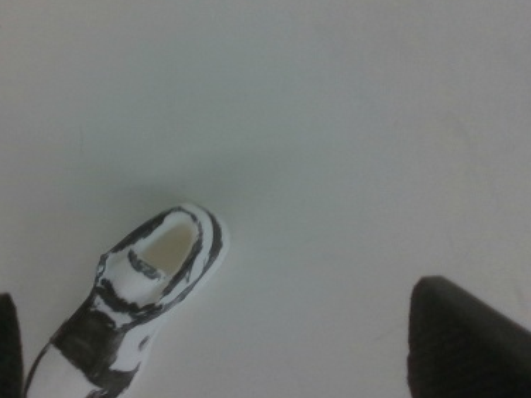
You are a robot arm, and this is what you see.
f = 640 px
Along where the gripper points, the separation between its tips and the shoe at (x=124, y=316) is 191 mm.
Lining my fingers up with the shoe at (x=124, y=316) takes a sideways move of 44 mm left.
